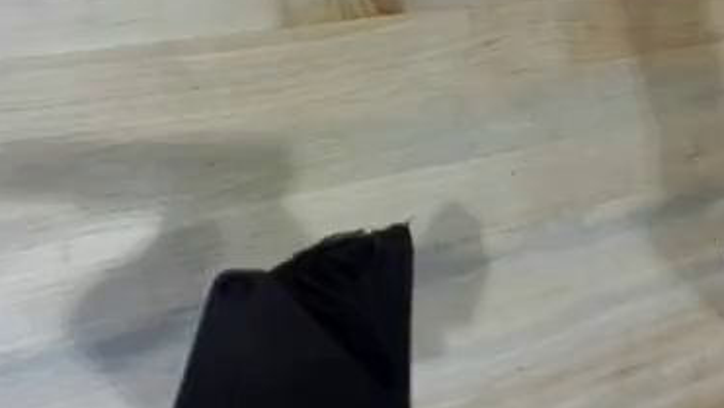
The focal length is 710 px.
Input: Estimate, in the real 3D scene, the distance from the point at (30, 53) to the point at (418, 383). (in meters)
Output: 0.272 meters
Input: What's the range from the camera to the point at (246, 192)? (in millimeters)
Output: 390 millimeters
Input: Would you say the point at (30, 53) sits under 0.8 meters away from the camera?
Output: yes
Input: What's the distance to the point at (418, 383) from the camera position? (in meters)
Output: 0.420 meters
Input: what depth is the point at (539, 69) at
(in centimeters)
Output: 44.3 centimeters
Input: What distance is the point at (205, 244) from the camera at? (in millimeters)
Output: 384 millimeters
